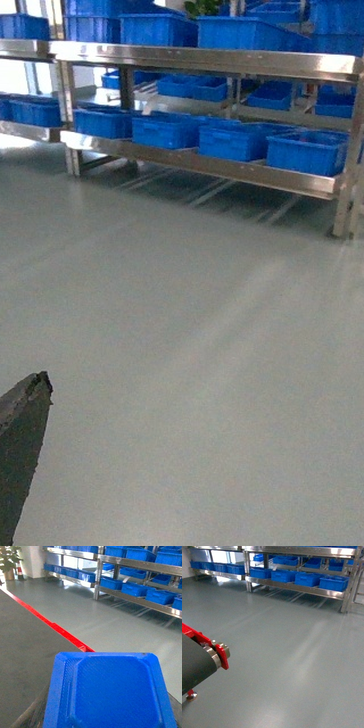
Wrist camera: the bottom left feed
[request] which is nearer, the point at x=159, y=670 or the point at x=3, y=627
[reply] point at x=159, y=670
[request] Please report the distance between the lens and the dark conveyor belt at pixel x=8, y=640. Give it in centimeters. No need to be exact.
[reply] 55
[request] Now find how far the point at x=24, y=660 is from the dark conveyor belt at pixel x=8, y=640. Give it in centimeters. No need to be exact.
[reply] 14
